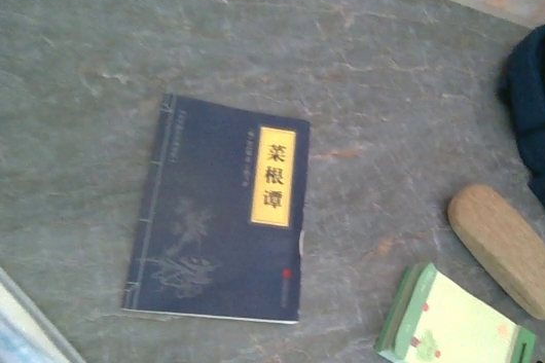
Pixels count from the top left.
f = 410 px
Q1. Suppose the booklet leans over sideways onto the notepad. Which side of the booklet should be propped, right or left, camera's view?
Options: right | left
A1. right

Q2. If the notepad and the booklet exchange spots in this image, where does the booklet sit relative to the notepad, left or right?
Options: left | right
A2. right

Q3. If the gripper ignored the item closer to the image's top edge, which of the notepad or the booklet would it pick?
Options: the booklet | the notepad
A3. the notepad

